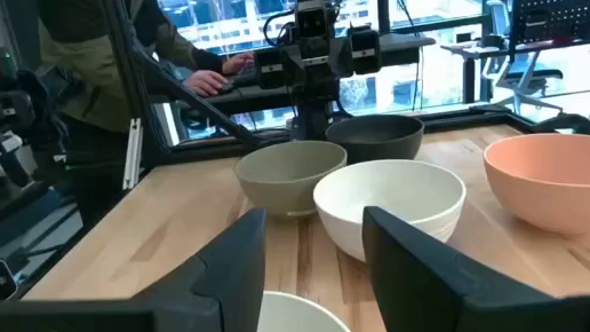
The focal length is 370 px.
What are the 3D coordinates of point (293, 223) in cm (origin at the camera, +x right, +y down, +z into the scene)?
(-0.3, 7.6, 49.0)

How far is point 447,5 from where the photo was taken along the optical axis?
3.510m

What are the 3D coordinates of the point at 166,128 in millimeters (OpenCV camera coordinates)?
(-288, -83, 818)

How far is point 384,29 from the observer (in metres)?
1.736

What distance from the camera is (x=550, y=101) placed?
11.075 ft

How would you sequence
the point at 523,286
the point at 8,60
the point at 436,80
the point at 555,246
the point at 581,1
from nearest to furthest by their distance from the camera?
the point at 523,286, the point at 555,246, the point at 8,60, the point at 581,1, the point at 436,80

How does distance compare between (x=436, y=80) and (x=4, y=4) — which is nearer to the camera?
(x=4, y=4)

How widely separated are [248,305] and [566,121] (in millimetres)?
720

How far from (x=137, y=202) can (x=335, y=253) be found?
1.251ft

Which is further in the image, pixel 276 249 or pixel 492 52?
pixel 492 52

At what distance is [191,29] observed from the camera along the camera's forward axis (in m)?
3.556

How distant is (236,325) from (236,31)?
3770 mm

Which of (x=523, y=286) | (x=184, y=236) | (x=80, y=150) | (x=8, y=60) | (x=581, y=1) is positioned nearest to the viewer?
(x=523, y=286)

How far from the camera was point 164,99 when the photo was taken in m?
0.763

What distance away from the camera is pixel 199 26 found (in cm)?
354.7

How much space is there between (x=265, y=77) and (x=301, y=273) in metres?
0.318

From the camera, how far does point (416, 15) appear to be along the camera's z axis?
355.2 cm

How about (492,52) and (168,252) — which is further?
(492,52)

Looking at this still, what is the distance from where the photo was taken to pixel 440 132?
75.7 centimetres

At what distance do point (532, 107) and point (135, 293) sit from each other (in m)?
3.840

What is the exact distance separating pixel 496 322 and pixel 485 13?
412.2cm

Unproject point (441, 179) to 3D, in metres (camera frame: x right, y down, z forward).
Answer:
(0.158, 0.014, 0.405)

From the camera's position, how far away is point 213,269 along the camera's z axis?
0.226 feet
